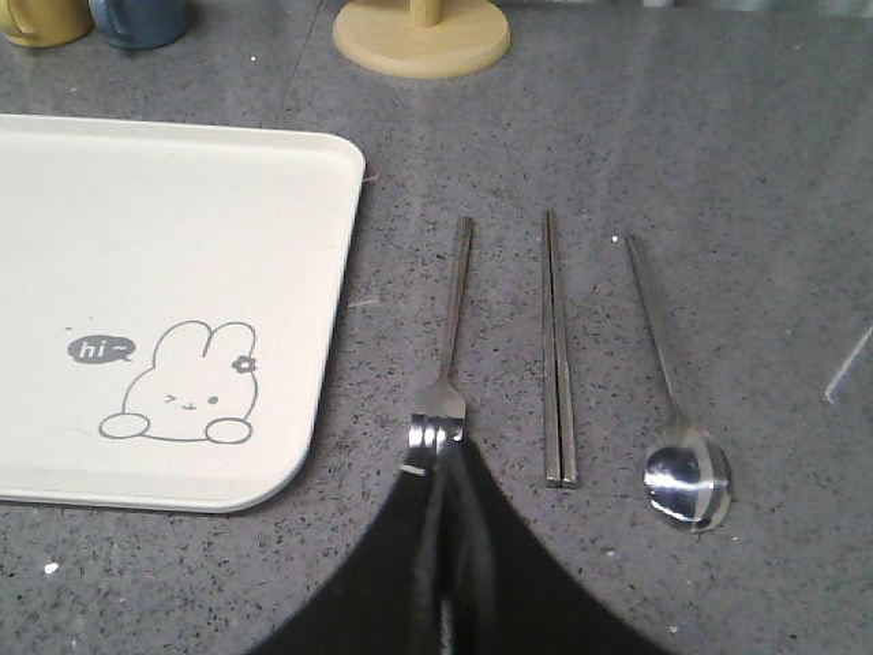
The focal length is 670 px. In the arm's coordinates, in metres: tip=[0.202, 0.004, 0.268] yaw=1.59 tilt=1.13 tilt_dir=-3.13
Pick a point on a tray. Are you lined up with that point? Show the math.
Tray: pixel (173, 253)
Going straight down, the gripper lands: below the image
Gap right in the image ~ -0.149 m
Gap up in the image ~ 0.230 m
Image right, in the arm's axes = (cos(yaw), sin(yaw)) = (cos(1.59), sin(1.59)) = (-0.019, 1.000)
Image up, in the arm's axes = (-sin(yaw), cos(yaw)) = (-1.000, -0.019)
Move = gap right * image right + gap up * image up = -0.149 * (-0.019, 1.000) + 0.230 * (-1.000, -0.019) = (-0.227, -0.153) m
Target = tip + move = (0.202, 0.004) + (-0.227, -0.153) = (-0.025, -0.149) m
Length of the move = sqrt((-0.227)**2 + (-0.153)**2) = 0.274 m
Lined up (within 0.02 m)? 0.274 >= 0.02, so no
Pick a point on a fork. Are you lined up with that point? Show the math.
Fork: pixel (438, 403)
Going straight down, the gripper lands: below the image
Gap right in the image ~ -0.001 m
Gap up in the image ~ 0.132 m
Image right, in the arm's axes = (cos(yaw), sin(yaw)) = (cos(1.59), sin(1.59)) = (-0.019, 1.000)
Image up, in the arm's axes = (-sin(yaw), cos(yaw)) = (-1.000, -0.019)
Move = gap right * image right + gap up * image up = -0.001 * (-0.019, 1.000) + 0.132 * (-1.000, -0.019) = (-0.132, -0.004) m
Target = tip + move = (0.202, 0.004) + (-0.132, -0.004) = (0.070, 0.000) m
Length of the move = sqrt((-0.132)**2 + (-0.004)**2) = 0.132 m
Lined up (within 0.02 m)? 0.132 >= 0.02, so no
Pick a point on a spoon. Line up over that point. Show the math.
Spoon: pixel (686, 478)
Going straight down, the gripper lands: below the image
Gap right in the image ~ 0.106 m
Gap up in the image ~ 0.093 m
Image right, in the arm's axes = (cos(yaw), sin(yaw)) = (cos(1.59), sin(1.59)) = (-0.019, 1.000)
Image up, in the arm's axes = (-sin(yaw), cos(yaw)) = (-1.000, -0.019)
Move = gap right * image right + gap up * image up = 0.106 * (-0.019, 1.000) + 0.093 * (-1.000, -0.019) = (-0.095, 0.104) m
Target = tip + move = (0.202, 0.004) + (-0.095, 0.104) = (0.107, 0.108) m
Length of the move = sqrt((-0.095)**2 + 0.104**2) = 0.141 m
Lined up to begin with (within 0.02 m)? 0.141 >= 0.02, so no
